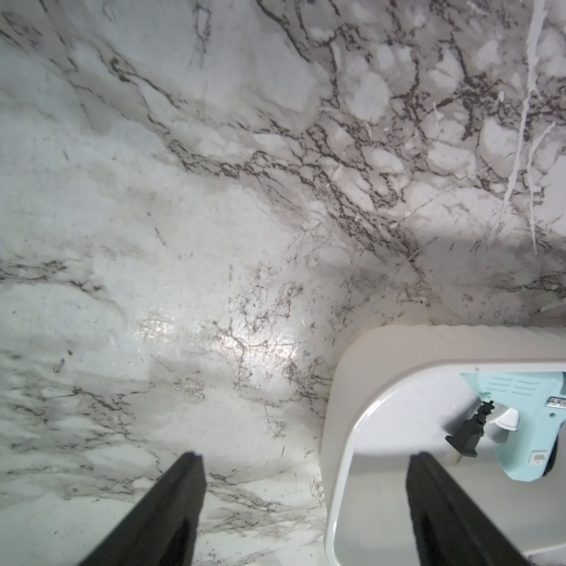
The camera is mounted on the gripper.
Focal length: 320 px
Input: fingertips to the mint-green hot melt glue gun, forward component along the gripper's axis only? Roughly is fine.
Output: roughly 0.10 meters
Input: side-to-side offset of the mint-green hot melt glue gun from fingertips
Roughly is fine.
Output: right by 0.17 meters
